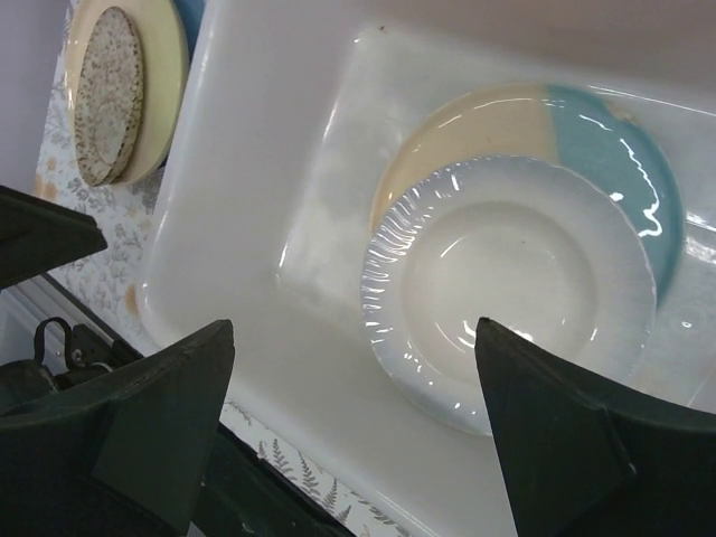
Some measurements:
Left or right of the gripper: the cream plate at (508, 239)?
The answer is right.
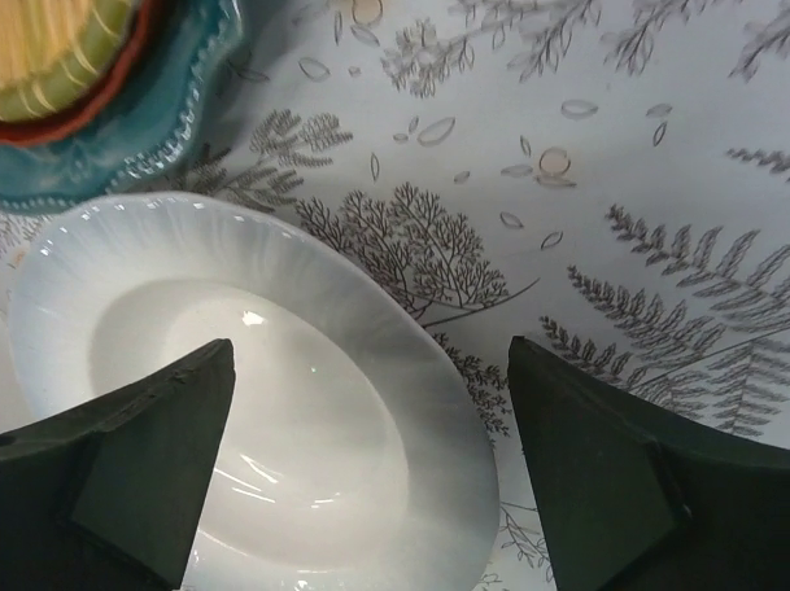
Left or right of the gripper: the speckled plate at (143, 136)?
The answer is left.
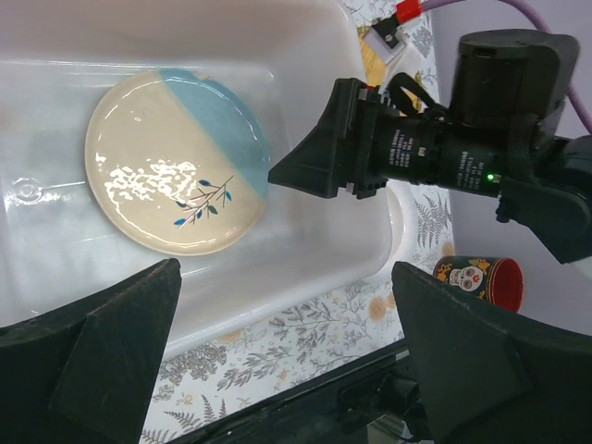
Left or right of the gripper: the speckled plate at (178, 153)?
The answer is left.
